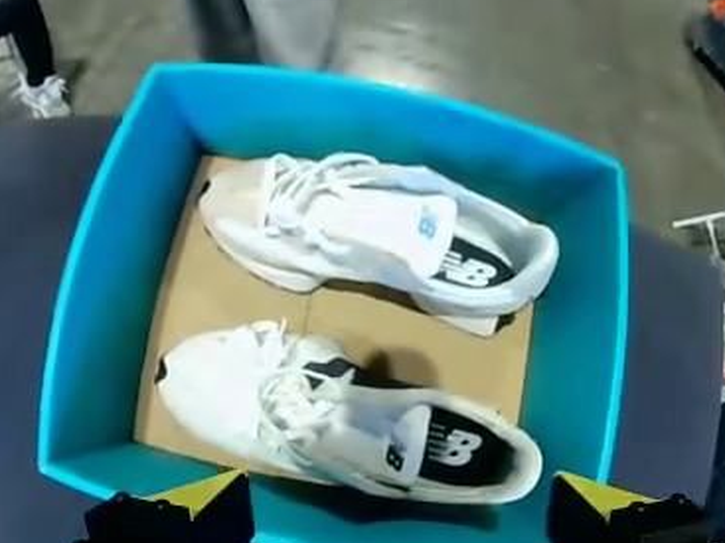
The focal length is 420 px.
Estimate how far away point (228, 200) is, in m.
0.291
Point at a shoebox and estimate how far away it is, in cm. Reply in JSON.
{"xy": [558, 380], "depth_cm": 32.4}
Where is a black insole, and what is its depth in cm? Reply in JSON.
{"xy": [469, 267], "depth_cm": 34.1}
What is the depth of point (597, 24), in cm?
155.6
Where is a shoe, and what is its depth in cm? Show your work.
Pixel: (271, 395)
Opposite edges: (330, 480), (365, 371)
Size in pixels = √((365 − 330)² + (480 − 371)²) = 114 px
Real size ≈ 7.5 cm
Distance from the camera = focal length × real size / size in pixels = 420 × 7.5 / 114 = 27.6 cm
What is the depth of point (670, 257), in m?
0.445
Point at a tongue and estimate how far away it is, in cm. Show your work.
Pixel: (403, 226)
Opposite edges: (343, 196), (450, 243)
Size in pixels = √((450 − 343)² + (243 − 196)²) = 117 px
Real size ≈ 8.3 cm
Distance from the camera = focal length × real size / size in pixels = 420 × 8.3 / 117 = 29.8 cm
